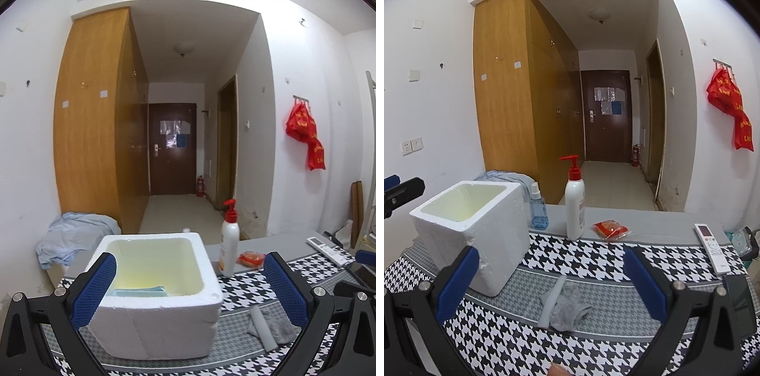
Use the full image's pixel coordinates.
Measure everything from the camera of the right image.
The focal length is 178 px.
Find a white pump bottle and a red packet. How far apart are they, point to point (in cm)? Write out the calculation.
White pump bottle: at (575, 202), depth ≈ 38.2 cm
Red packet: at (610, 228), depth ≈ 41.2 cm
Gap across the image ≈ 11.3 cm
Depth gap = 41.2 - 38.2 = 3.0 cm
Total distance = sqrt(gap across the image^2 + depth gap^2) = sqrt(11.3^2 + 3.0^2) = 11.7 cm
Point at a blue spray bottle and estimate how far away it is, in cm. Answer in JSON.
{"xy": [539, 208], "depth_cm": 45.9}
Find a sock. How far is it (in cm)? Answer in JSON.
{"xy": [565, 304], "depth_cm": 24.0}
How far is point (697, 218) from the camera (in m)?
0.425
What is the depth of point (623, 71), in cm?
274.7
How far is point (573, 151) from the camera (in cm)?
279.7
